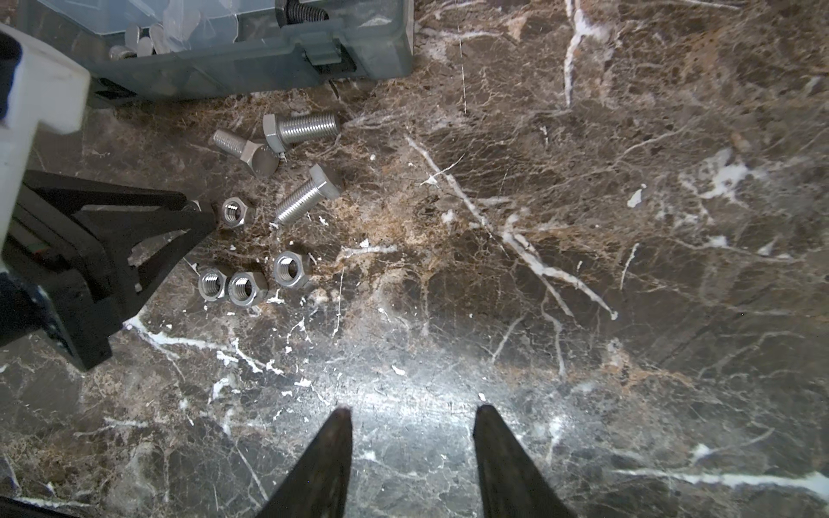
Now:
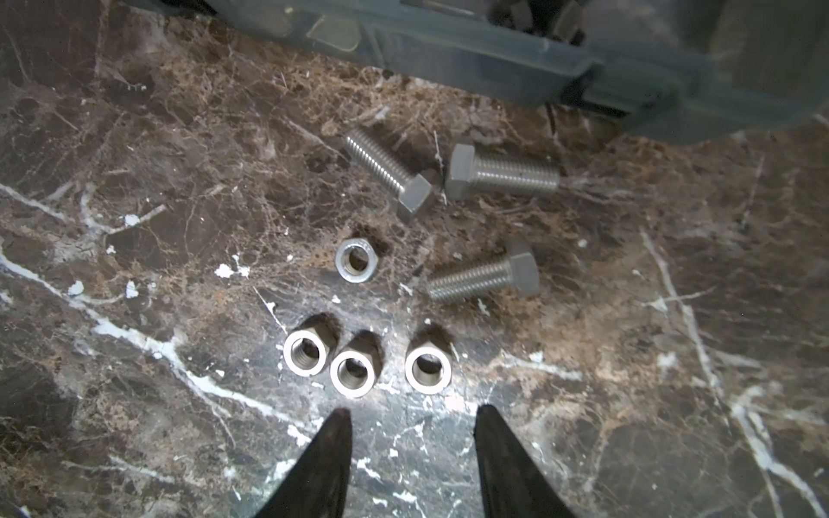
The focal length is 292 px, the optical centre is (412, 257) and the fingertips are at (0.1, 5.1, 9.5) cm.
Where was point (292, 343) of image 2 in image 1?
[203, 281]
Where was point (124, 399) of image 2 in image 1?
[111, 368]
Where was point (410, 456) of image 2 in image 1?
[300, 348]
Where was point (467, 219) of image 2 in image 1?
[301, 167]
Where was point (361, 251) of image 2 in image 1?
[234, 206]
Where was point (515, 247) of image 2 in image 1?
[313, 166]
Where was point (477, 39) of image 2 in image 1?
[237, 52]
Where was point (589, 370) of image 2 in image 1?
[400, 241]
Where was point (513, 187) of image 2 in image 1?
[310, 134]
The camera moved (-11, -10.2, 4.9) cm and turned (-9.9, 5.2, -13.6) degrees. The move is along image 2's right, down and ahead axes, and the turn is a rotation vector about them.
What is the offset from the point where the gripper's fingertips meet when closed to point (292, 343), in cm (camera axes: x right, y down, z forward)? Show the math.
Match in image 1: (203, 281)
Lens distortion: small
Without the rotation = (203, 281) rotated by (9.9, -5.2, 13.6) degrees = (163, 173)
Disparity in y = 173 − 343 = -170 px
Pixels from centre = 173 − 257 = -84 px
Depth = (focal length × move down − pixels from centre × move ahead) / disparity = (292 × (-10.2) − (-84) × 4.9) / (-170) = (-2978.4 − (-411.6)) / (-170) = -2566.8 / (-170) = 15.1 cm
Right of the camera ≈ -6.2 cm
Down from the camera ≈ 4.2 cm
Offset = (right, down, depth) − fingertips = (-6.2, 4.2, 15.1) − (0.1, 5.1, 9.5) = (-6.3, -0.9, 5.6) cm
If I closed now, would that point be between the fingertips? no
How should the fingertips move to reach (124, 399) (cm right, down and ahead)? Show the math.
Match in image 1: (111, 368)
Lens distortion: small
Without the rotation = (111, 368) rotated by (9.9, -5.2, 13.6) degrees = (48, 241)
Disparity in y = 241 − 399 = -158 px
Pixels from centre = 241 − 257 = -16 px
Depth = (focal length × move down − pixels from centre × move ahead) / disparity = (292 × (-10.2) − (-16) × 4.9) / (-158) = (-2978.4 − (-78.4)) / (-158) = -2900 / (-158) = 18.4 cm
Right of the camera ≈ -18.2 cm
Down from the camera ≈ 8.4 cm
Offset = (right, down, depth) − fingertips = (-18.2, 8.4, 18.4) − (0.1, 5.1, 9.5) = (-18.3, 3.3, 8.9) cm
If I closed now, would that point be between the fingertips? no
